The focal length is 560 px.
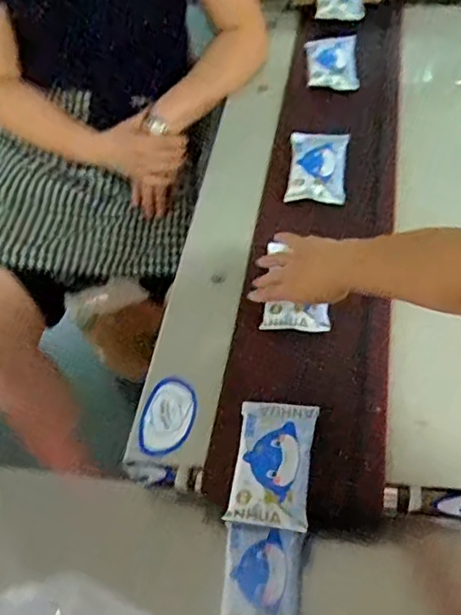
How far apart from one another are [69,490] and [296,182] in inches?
20.70

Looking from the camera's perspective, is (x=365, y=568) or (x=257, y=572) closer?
(x=257, y=572)

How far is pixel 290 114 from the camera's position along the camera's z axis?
40.73 inches

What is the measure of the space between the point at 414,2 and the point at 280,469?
0.937 m

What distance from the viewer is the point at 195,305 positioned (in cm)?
84.2

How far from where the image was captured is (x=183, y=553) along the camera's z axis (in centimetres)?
74.1

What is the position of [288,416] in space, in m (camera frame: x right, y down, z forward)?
(0.066, 0.125, 0.615)

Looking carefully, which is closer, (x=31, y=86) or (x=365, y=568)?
(x=365, y=568)

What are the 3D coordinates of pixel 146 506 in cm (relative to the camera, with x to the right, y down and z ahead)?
(-11.6, 27.8, 76.3)

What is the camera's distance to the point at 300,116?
3.376 feet

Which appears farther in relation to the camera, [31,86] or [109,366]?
[109,366]

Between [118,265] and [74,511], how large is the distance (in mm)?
453

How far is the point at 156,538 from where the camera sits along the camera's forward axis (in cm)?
74.6

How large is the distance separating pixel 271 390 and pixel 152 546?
0.271 m

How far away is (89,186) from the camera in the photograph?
1044 mm

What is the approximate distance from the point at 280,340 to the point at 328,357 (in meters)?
0.064

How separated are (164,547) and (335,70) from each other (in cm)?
78.9

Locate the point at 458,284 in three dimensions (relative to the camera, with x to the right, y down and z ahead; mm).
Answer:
(178, -17, 424)

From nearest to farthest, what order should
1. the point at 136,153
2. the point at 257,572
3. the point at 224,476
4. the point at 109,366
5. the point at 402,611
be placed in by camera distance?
1. the point at 257,572
2. the point at 224,476
3. the point at 402,611
4. the point at 136,153
5. the point at 109,366

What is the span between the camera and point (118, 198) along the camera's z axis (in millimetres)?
1058

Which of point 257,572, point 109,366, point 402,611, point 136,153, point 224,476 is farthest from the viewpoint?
point 109,366

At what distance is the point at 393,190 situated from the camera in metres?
1.073

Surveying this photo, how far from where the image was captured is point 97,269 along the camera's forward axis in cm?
104.1
